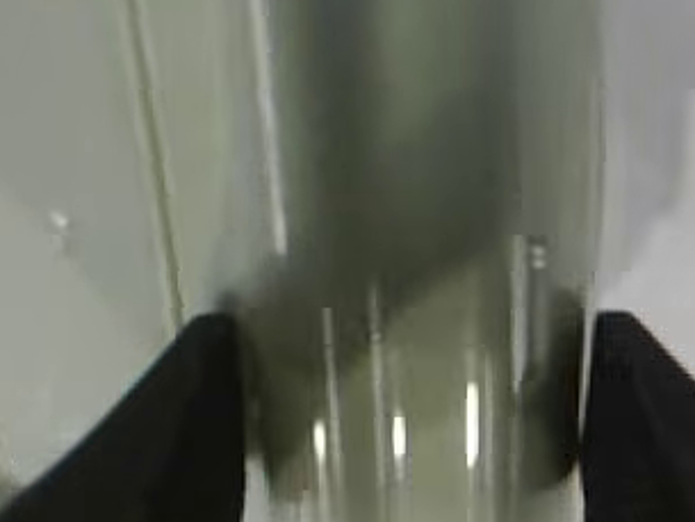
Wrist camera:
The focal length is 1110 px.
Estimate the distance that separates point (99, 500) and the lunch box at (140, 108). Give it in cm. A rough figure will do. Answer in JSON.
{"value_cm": 5}

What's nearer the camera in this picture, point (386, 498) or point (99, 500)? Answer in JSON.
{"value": "point (99, 500)"}

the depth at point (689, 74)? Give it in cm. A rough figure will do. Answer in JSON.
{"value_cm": 14}

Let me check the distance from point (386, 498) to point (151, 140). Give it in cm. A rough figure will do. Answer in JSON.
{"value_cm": 4}

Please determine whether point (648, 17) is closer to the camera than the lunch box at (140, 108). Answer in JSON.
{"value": false}

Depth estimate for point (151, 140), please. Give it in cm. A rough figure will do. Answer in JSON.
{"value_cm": 12}

